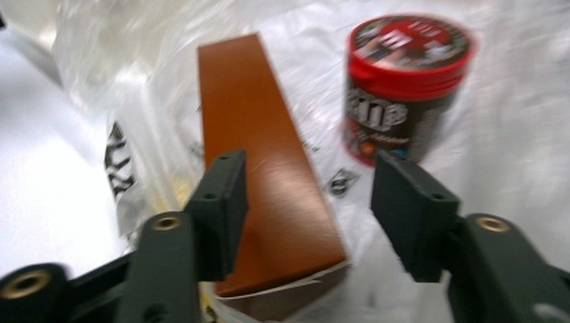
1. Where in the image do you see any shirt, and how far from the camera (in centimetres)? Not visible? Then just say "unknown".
unknown
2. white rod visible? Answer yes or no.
no
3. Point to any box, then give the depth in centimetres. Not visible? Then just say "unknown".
(x=269, y=175), 13.2 cm
